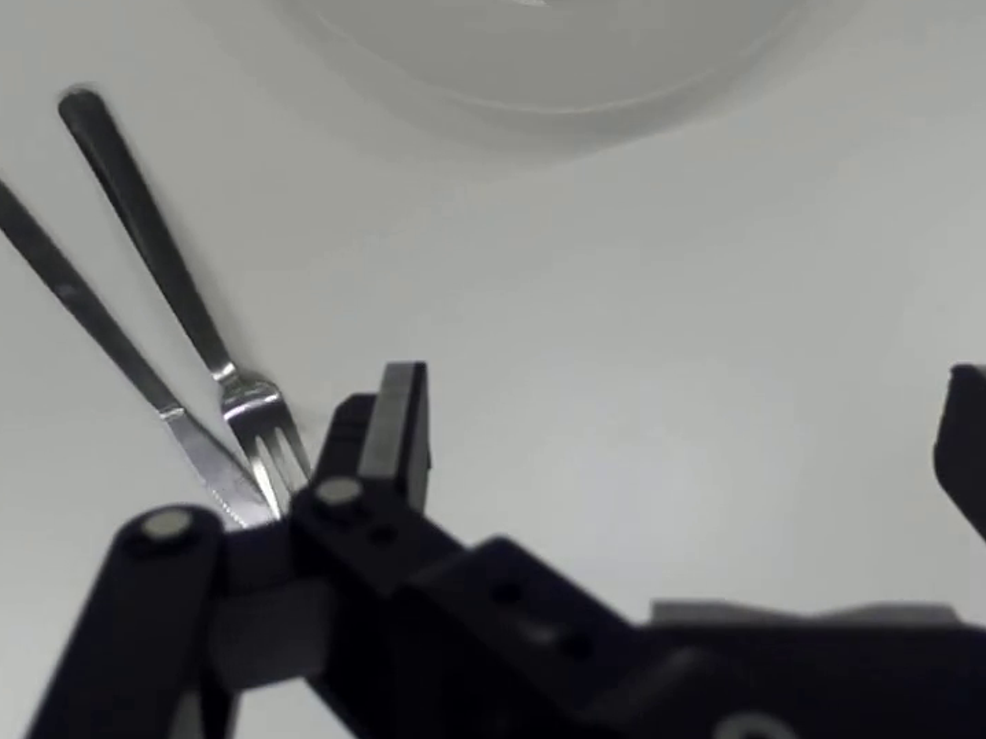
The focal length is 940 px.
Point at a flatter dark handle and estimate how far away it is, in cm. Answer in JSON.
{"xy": [84, 111], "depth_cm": 33.3}
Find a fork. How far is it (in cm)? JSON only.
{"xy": [254, 407], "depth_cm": 39.0}
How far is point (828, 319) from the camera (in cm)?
43.4
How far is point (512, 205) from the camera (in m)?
0.38
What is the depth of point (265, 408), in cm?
39.2
